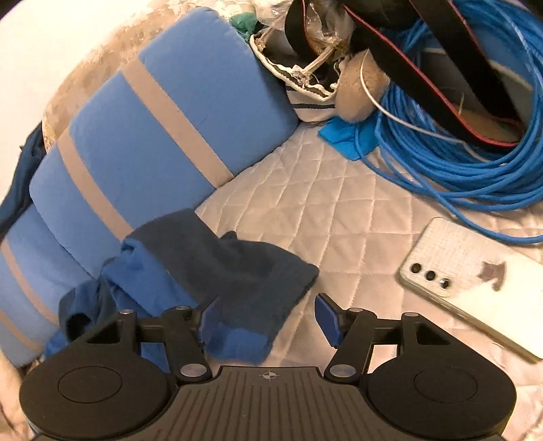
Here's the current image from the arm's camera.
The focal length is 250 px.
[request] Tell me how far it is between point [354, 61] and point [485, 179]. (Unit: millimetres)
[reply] 229
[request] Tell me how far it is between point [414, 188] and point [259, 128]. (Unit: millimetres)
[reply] 268
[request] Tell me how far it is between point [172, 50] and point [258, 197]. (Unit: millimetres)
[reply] 300
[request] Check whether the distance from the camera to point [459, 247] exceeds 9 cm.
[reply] yes
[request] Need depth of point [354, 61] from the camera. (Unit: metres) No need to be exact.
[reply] 0.27
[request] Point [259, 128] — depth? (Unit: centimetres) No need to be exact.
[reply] 40
